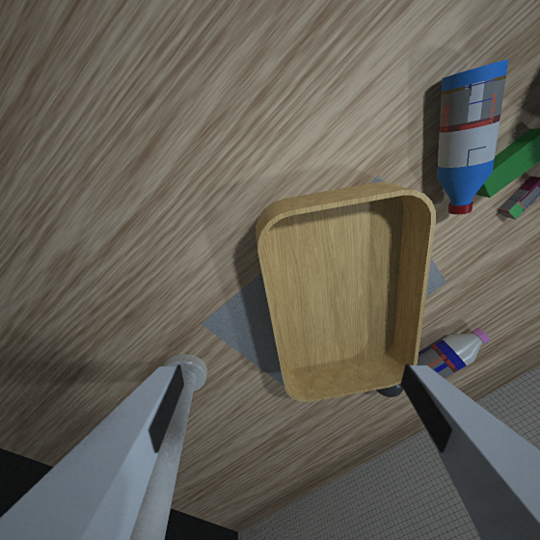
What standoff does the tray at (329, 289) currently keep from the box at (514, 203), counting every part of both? approx. 6.4in
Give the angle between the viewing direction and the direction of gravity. approx. 27 degrees
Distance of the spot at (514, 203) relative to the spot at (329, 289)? approx. 12.8in
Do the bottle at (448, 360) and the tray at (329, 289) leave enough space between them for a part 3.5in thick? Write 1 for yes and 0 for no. 0
